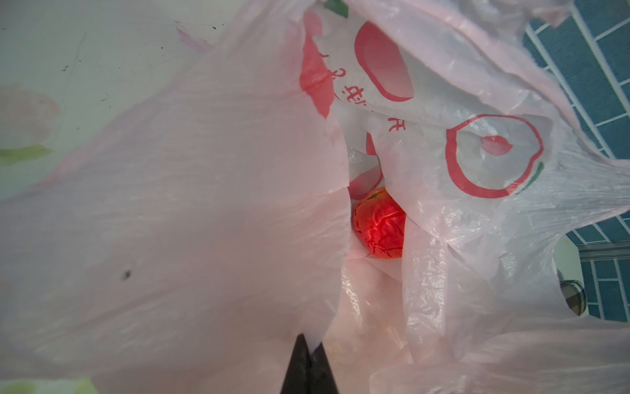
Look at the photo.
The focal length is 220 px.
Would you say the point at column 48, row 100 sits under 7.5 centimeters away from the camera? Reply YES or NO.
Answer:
NO
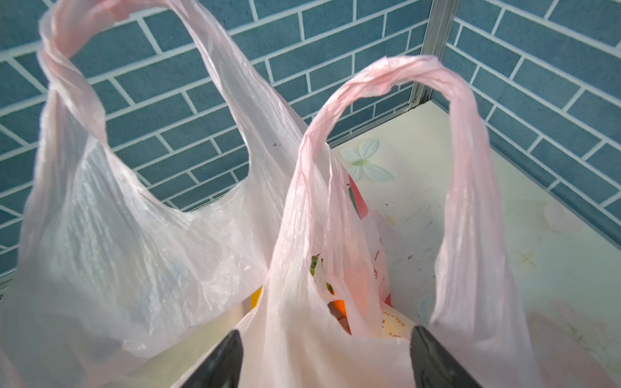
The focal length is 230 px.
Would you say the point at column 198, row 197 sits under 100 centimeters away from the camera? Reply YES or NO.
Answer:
YES
